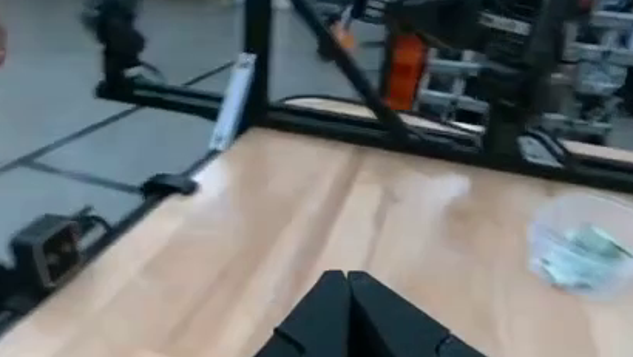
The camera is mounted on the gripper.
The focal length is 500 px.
Query: Depth of the spot at pixel (x=199, y=10) from the viewer? [cm]
Result: 541.9 centimetres
Query: Depth of the spot at pixel (x=182, y=244) from the viewer? [cm]
Result: 46.4 centimetres
Query: So how far away from us is the spot at pixel (x=54, y=99) in this picture? [cm]
Result: 324.0 centimetres
Query: What's the camera depth reading for the spot at pixel (x=87, y=263)? [cm]
Result: 41.8 centimetres
Query: The spot at pixel (x=82, y=132) is how far from the camera? [cm]
Result: 269.8 centimetres
Query: Estimate the extra distance from the camera to the spot at pixel (x=199, y=210) compared with the spot at pixel (x=250, y=320). [cm]
Result: 14.4 centimetres
